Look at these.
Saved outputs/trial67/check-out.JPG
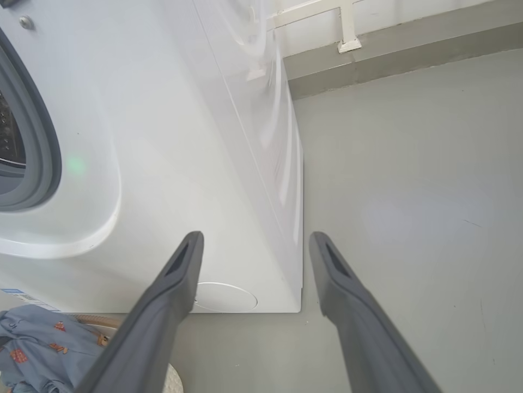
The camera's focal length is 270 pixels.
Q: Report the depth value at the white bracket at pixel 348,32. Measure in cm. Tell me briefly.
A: Approximately 79.4 centimetres.
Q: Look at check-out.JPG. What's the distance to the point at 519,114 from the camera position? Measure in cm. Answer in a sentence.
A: I'd estimate 53.3 centimetres.
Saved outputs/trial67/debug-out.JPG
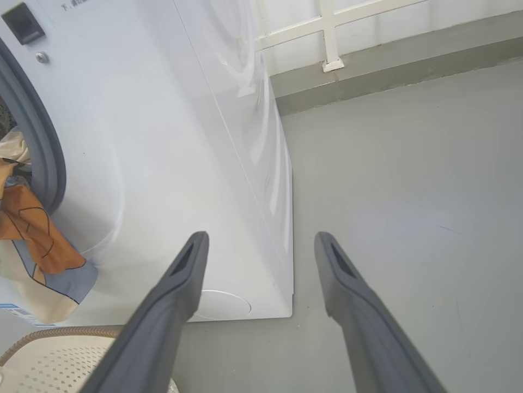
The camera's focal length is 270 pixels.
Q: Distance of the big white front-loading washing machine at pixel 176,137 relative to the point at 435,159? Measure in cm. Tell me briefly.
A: 56.7 centimetres or so.
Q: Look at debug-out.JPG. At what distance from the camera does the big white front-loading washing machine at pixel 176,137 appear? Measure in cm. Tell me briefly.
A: Depth: 19.3 centimetres.
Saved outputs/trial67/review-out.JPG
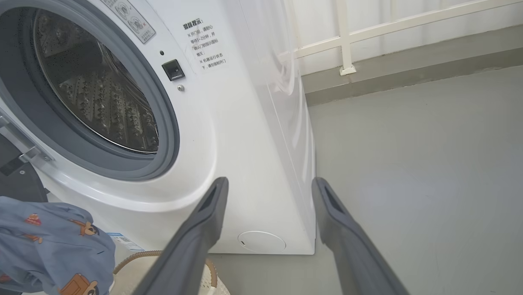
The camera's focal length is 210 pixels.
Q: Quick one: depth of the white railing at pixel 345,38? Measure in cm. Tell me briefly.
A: Looks like 84.1 centimetres.
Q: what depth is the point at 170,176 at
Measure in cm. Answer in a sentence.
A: That's 38.1 centimetres.
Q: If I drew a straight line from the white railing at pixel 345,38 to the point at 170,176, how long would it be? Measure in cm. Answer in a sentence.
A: That's roughly 84.3 centimetres.
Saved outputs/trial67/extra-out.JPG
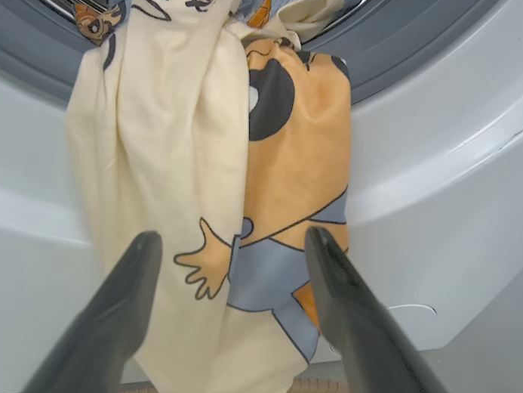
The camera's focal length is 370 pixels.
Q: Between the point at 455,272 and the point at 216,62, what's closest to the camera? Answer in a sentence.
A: It looks like the point at 216,62 is nearer.
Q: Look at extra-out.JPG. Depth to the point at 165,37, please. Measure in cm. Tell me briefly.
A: 13.7 centimetres or so.
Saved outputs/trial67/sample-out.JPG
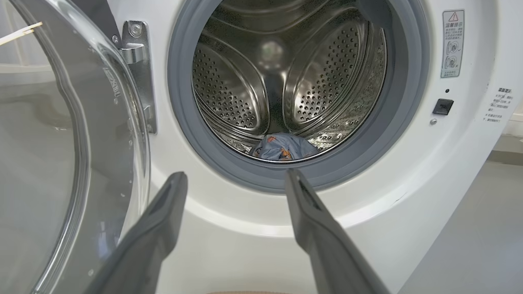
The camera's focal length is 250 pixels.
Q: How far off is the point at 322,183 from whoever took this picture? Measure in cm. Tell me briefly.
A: Somewhere near 39.1 centimetres.
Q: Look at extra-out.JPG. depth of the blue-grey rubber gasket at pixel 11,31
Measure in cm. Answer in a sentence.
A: I'd estimate 16.0 centimetres.
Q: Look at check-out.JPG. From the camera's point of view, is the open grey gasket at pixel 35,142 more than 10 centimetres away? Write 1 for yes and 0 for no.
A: 1
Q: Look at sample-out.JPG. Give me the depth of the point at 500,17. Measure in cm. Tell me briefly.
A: Close to 27.3 centimetres.
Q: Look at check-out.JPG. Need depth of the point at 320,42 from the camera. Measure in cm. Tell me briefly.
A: 86.0 centimetres, roughly.
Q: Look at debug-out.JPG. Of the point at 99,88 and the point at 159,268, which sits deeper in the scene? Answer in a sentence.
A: The point at 159,268, it's more distant.
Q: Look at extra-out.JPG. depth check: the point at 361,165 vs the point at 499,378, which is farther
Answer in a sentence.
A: That's the point at 499,378.
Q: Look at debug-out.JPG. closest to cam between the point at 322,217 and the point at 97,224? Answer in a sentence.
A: The point at 97,224 is closest.
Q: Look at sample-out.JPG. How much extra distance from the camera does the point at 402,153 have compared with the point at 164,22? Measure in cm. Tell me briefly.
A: Looks like 11.5 centimetres.
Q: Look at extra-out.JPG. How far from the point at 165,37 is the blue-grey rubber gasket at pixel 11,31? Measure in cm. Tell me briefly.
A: Around 8.4 centimetres, point to point.
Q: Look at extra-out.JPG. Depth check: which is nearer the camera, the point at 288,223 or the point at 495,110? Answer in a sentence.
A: It's the point at 288,223.
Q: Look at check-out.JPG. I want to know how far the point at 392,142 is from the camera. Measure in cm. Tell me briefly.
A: About 59.0 centimetres.
